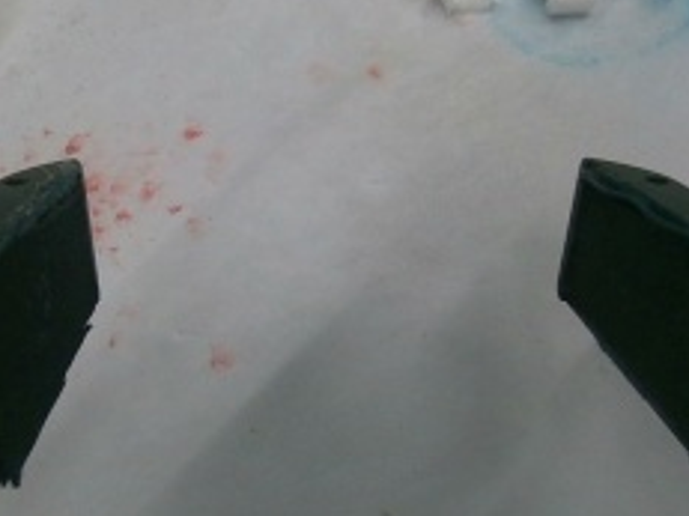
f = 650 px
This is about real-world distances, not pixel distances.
distance from point (359, 49) to point (174, 493) - 10.7 cm
range point (526, 10) to point (612, 287) - 8.6 cm
depth to the faint blue stain at (589, 25) - 14.6 cm
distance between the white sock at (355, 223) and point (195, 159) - not in this picture
